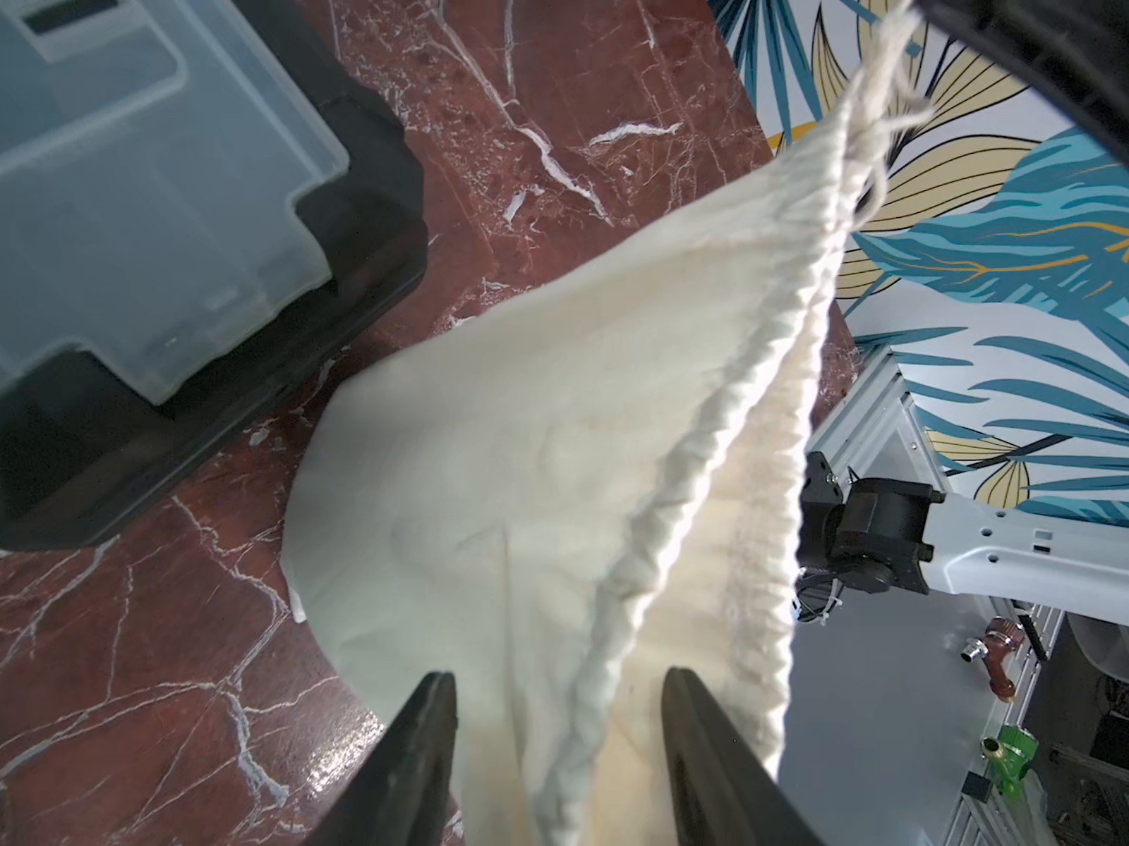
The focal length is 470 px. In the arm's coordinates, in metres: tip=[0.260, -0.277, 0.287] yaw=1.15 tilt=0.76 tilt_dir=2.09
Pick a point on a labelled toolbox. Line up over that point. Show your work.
Labelled toolbox: pixel (151, 186)
Spot straight below the gripper: (558, 689)
Gap right in the image ≈ -0.090 m
Gap up in the image ≈ 0.124 m
Image right, in the arm's axes = (cos(yaw), sin(yaw)) = (cos(1.15), sin(1.15)) = (0.408, 0.913)
Image up, in the arm's axes = (-sin(yaw), cos(yaw)) = (-0.913, 0.408)
Move = gap right × image right + gap up × image up = -0.090 × (0.408, 0.913) + 0.124 × (-0.913, 0.408) = (-0.150, -0.032) m
New position = tip + move = (0.260, -0.277) + (-0.150, -0.032) = (0.110, -0.309) m
Length of the move = √((-0.150)² + (-0.032)²) = 0.153 m
Lined up already (within 0.02 m)? 0.153 ≥ 0.02, so no
